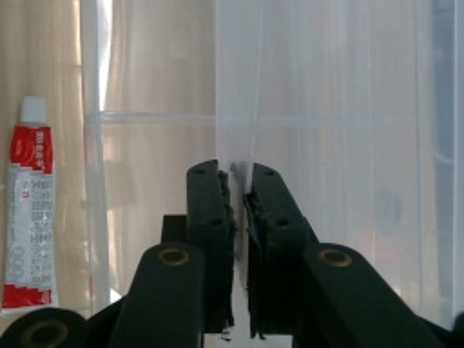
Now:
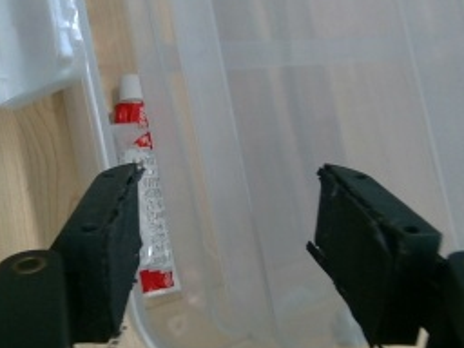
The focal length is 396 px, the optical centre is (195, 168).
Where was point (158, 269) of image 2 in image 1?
[36, 287]
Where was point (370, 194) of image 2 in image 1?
on the gripper
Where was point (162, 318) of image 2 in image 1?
hidden
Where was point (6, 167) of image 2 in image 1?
out of view
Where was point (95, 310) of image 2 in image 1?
on the gripper
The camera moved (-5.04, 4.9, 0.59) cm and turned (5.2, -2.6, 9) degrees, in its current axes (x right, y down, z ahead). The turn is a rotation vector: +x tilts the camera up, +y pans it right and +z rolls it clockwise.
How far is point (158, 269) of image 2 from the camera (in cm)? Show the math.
Same point in image 1: (36, 287)
Lens distortion: small
Without the rotation = (36, 287) rotated by (-5.2, 2.6, -9) degrees = (75, 348)
Disparity in x = 75 − 158 = -83 px
Pixels from centre = 75 − 195 = -120 px
Depth = (focal length × move right − pixels from centre × move ahead) / disparity = (396 × (-5.04) − (-120) × 0.59) / (-83) = (-1995.84 − (-70.8)) / (-83) = -1925.04 / (-83) = 23.2 cm
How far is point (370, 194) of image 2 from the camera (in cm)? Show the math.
Same point in image 1: it moves with the camera, so can't triangulate
Estimated depth ≈ 8.5 cm
